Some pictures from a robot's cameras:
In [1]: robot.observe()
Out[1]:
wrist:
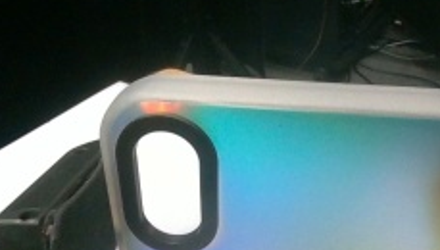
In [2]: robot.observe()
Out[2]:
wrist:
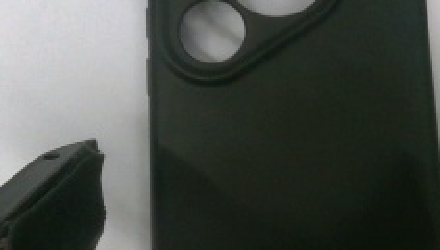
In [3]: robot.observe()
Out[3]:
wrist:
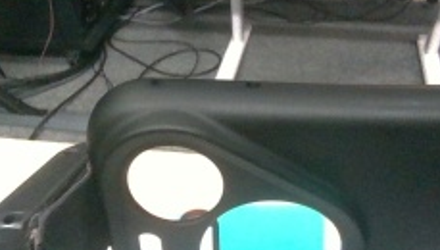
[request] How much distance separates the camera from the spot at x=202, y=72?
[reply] 1620 millimetres from the camera.
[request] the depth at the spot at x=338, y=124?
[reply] 72 millimetres from the camera.
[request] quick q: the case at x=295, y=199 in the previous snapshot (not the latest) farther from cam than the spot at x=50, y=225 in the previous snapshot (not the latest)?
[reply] yep
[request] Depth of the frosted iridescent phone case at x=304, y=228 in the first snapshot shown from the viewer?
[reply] 75 millimetres.
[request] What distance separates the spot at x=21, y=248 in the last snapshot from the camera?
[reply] The spot at x=21, y=248 in the last snapshot sits about 66 millimetres away.
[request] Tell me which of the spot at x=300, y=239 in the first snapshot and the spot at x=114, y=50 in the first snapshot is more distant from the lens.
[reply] The spot at x=114, y=50 in the first snapshot sits farther back.
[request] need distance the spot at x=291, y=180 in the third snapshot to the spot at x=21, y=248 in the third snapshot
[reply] ~45 millimetres
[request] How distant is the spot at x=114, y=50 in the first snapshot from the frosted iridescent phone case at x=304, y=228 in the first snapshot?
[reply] Approximately 1474 millimetres.
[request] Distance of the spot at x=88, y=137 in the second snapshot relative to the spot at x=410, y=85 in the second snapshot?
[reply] Straight line: 89 millimetres.
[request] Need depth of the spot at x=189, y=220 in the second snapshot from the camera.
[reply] About 107 millimetres from the camera.
